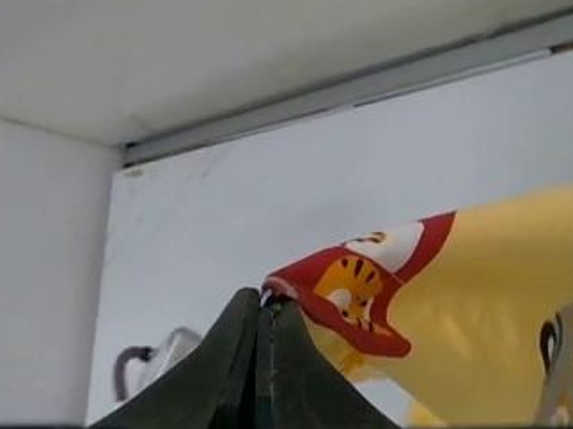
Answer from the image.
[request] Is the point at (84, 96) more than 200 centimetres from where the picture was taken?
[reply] Nope
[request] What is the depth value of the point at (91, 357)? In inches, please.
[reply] 35.4 inches
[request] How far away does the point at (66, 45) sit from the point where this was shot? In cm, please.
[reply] 64.2 centimetres
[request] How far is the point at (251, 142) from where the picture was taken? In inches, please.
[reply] 29.1 inches
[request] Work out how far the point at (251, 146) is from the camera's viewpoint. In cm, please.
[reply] 73.7 centimetres
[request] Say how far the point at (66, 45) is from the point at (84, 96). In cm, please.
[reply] 12.5 centimetres
